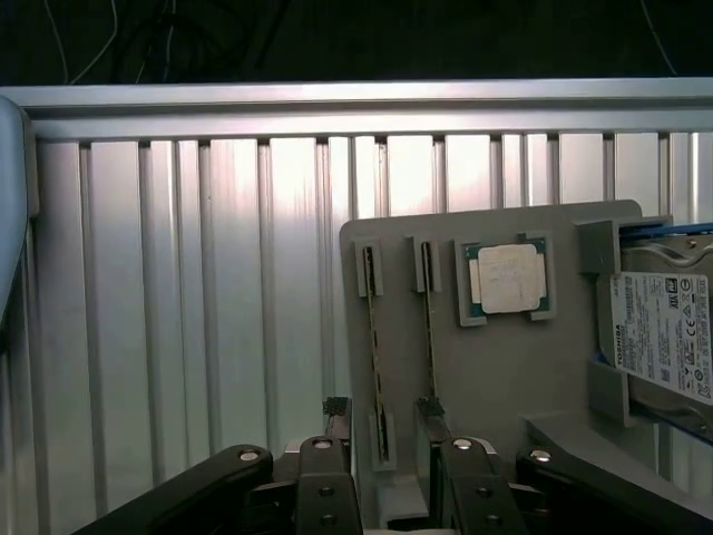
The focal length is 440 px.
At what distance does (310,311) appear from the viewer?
29.9 centimetres

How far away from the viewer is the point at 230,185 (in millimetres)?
296

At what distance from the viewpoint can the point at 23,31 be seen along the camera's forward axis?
3.568 ft

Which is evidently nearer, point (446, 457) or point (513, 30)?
point (446, 457)

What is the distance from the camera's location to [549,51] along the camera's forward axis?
1114 millimetres

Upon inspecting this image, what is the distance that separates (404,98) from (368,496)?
0.888ft

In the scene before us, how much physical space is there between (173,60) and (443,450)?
123.2 centimetres

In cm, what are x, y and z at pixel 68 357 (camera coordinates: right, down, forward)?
(-19.5, 5.7, 29.5)

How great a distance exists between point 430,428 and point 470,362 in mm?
184

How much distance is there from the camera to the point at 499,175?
0.996 ft

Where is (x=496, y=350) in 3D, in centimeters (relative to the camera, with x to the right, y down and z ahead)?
(9.5, 5.2, 29.5)

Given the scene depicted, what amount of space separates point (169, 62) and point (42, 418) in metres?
1.037

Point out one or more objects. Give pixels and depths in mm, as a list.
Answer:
- silver processor (510, 276): 281 mm
- ram (377, 334): 292 mm
- grey holder (513, 379): 296 mm

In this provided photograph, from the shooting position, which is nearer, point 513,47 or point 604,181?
point 604,181

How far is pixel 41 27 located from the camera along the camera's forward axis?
1.087 m

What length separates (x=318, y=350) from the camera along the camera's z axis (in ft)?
0.982

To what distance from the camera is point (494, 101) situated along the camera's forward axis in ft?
0.982
